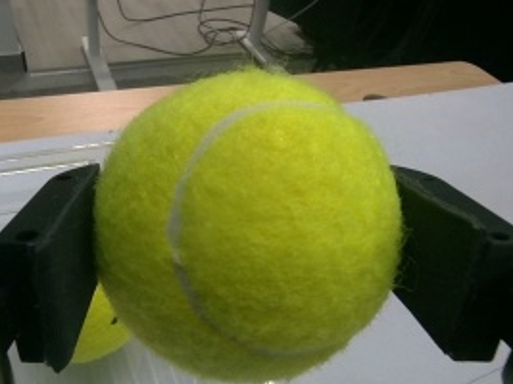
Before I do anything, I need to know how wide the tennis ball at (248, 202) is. Around 6.8 centimetres
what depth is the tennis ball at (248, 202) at Around 7.9 centimetres
